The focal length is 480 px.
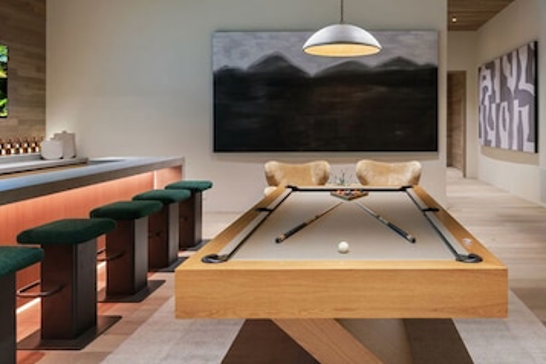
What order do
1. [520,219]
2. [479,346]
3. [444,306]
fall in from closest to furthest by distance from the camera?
[444,306], [479,346], [520,219]

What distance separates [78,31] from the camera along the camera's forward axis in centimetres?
663

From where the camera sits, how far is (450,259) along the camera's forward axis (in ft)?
5.80

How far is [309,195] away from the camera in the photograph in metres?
3.67

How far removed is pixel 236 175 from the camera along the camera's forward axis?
655cm

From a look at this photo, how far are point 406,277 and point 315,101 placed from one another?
475cm

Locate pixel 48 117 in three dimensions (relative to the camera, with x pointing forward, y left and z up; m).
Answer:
(6.80, 2.86, 0.88)

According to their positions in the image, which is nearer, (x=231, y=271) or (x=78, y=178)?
(x=231, y=271)

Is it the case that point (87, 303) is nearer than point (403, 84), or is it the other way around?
point (87, 303)

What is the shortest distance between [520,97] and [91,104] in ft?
20.1

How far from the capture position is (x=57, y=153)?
5.97 m

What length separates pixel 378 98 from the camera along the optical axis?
6.04 metres

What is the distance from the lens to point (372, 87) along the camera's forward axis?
6039mm

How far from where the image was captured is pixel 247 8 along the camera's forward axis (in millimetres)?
6262

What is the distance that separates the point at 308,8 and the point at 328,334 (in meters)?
4.99

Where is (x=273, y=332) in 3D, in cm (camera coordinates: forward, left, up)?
(300, -2, -87)

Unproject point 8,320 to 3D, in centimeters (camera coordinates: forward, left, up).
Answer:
(256, 119, -62)

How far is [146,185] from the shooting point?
544cm

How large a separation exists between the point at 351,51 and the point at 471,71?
6972 millimetres

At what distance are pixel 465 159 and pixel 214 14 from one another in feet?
21.3

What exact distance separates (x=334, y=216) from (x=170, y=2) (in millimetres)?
4749

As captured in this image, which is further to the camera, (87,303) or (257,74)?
(257,74)

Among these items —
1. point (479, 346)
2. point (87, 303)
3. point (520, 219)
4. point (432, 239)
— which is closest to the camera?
point (432, 239)
